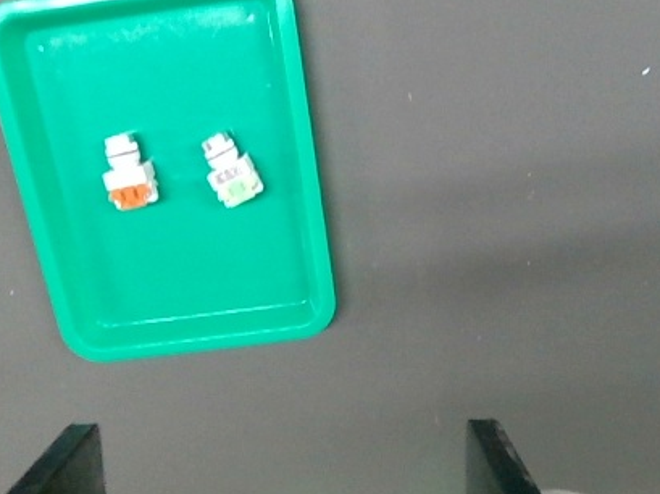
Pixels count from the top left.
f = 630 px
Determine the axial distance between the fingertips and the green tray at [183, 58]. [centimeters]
40
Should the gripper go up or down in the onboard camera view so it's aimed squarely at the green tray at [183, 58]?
up
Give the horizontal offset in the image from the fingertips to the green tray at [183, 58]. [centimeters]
left by 12
